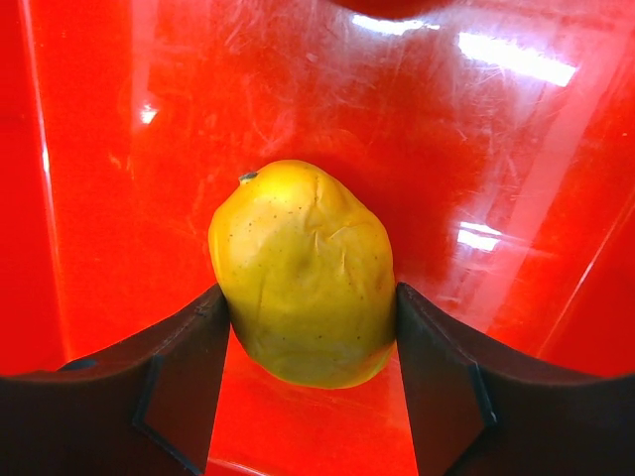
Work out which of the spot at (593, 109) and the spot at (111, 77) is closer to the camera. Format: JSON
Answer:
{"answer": "spot at (593, 109)"}
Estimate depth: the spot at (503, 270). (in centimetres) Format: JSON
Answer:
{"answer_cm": 16.0}
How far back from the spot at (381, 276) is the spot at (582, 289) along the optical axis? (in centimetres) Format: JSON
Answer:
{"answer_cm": 3.0}
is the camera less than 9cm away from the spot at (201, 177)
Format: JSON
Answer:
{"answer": false}
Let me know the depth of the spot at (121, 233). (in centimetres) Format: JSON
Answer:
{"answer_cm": 19.8}
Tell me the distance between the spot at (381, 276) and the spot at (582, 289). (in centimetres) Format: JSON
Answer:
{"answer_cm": 9.1}
